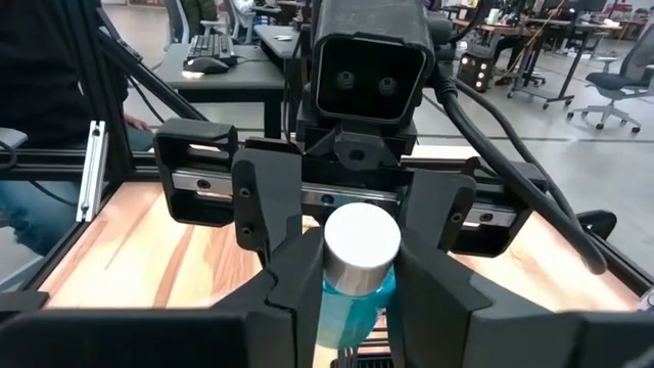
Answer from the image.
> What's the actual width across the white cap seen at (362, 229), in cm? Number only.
2.0
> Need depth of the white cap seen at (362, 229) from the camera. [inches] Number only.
3.8
